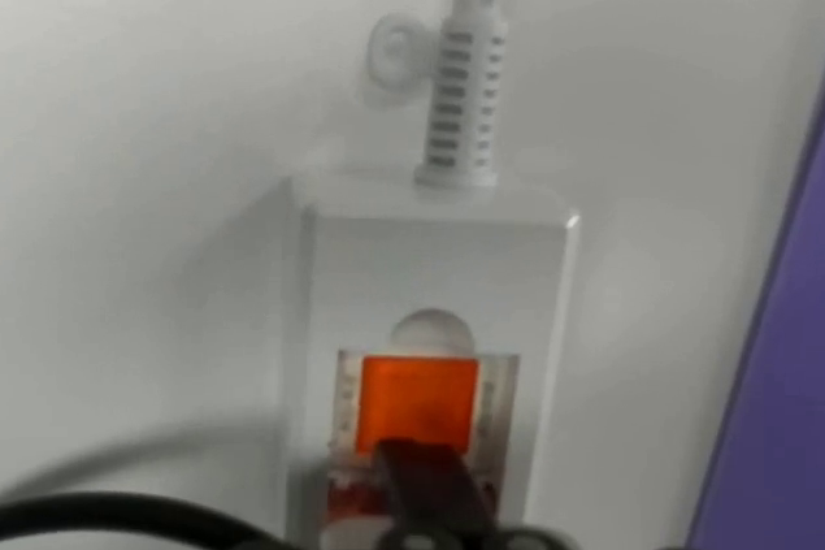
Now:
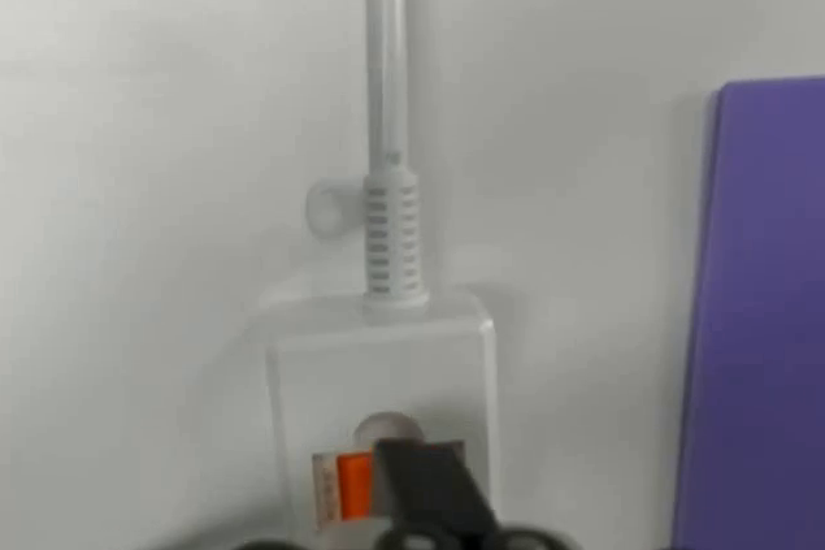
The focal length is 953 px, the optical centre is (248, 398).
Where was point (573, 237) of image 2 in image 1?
[664, 138]
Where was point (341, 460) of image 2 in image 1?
[368, 363]
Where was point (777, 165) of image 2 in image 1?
out of view
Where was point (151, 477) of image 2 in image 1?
[132, 358]
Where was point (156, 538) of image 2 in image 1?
[128, 431]
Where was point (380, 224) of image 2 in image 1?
[457, 79]
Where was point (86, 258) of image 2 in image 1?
[90, 79]
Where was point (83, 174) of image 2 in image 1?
out of view
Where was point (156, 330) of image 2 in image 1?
[163, 182]
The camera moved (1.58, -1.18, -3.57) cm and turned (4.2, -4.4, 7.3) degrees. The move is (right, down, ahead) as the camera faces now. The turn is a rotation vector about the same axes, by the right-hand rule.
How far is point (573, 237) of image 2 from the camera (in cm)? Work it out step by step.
Match in image 1: (664, 138)
Lens distortion: small
Corrected for the turn = (664, 138) rotated by (-4.2, 4.4, -7.3) degrees = (712, 148)
Disparity in x = 712 - 573 = 139 px
Pixels from centre = 712 - 248 = 464 px
Depth = (focal length · move right - pixels from centre · move ahead) / disparity = (953 · 1.58 - 464 · (-3.57)) / 139 = (1505.74 - (-1656.48)) / 139 = 3162.22 / 139 = 22.7 cm
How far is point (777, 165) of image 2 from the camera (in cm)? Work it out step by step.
Match in image 1: out of view, so can't triangulate
Depth ≈ 22.1 cm
